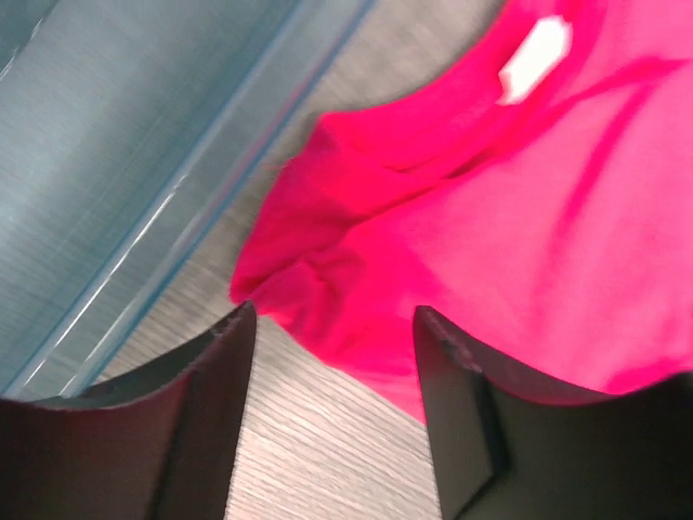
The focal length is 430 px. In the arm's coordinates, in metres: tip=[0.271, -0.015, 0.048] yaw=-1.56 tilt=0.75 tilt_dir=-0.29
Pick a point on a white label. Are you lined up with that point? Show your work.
White label: at (545, 46)
Spot straight below the gripper: (320, 296)
Offset right in the picture ~ 0.085 m
Offset up in the picture ~ 0.099 m
Picture right, in the arm's axes = (cos(yaw), sin(yaw)) = (cos(-1.56), sin(-1.56)) = (0.011, -1.000)
Picture up, in the arm's axes = (-sin(yaw), cos(yaw)) = (1.000, 0.011)
Move = offset right * picture right + offset up * picture up = 0.085 * (0.011, -1.000) + 0.099 * (1.000, 0.011) = (0.100, -0.084) m
New position = tip + move = (0.271, -0.015) + (0.100, -0.084) = (0.371, -0.099) m
Length of the move = sqrt(0.100**2 + (-0.084)**2) = 0.131 m
Lined up (within 0.02 m)? 0.131 >= 0.02, so no
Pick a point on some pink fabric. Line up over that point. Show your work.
Pink fabric: at (533, 219)
Spot straight below the gripper: (320, 296)
Offset right in the picture ~ 0.105 m
Offset up in the picture ~ 0.030 m
Picture right, in the arm's axes = (cos(yaw), sin(yaw)) = (cos(-1.56), sin(-1.56)) = (0.011, -1.000)
Picture up, in the arm's axes = (-sin(yaw), cos(yaw)) = (1.000, 0.011)
Move = offset right * picture right + offset up * picture up = 0.105 * (0.011, -1.000) + 0.030 * (1.000, 0.011) = (0.031, -0.105) m
New position = tip + move = (0.271, -0.015) + (0.031, -0.105) = (0.302, -0.120) m
Length of the move = sqrt(0.031**2 + (-0.105)**2) = 0.109 m
Lined up to begin with (within 0.02 m)? 0.109 >= 0.02, so no
